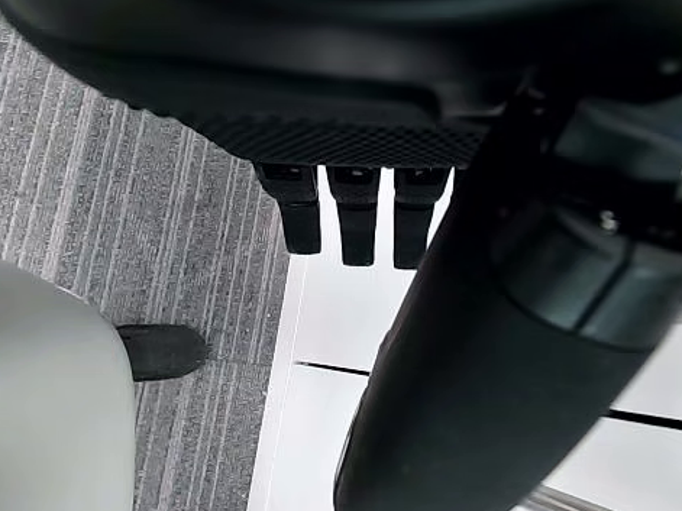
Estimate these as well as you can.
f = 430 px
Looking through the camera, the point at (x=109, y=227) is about 23.7 inches away.
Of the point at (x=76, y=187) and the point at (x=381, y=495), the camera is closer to the point at (x=381, y=495).
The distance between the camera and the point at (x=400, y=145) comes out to 3.1 inches.
